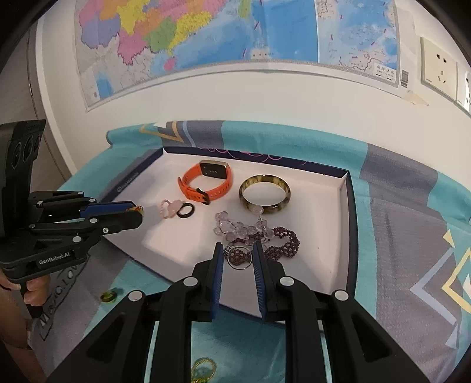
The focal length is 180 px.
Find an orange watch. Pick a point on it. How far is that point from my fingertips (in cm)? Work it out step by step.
Where the fingertips would meet: at (238, 253), depth ≈ 12.9 cm
Orange watch: at (215, 169), depth ≈ 24.0 cm
Forward = object depth − fingertip depth = 24.0 − 12.9 = 11.1 cm
Right of the fingertips ≈ -3.1 cm
Down from the fingertips ≈ -8.2 cm
Total distance = √(forward² + right² + down²) = √(11.1² + (-3.1)² + (-8.2)²) = 14.1 cm
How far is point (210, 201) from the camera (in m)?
0.21
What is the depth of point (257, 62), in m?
0.22
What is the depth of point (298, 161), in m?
0.22
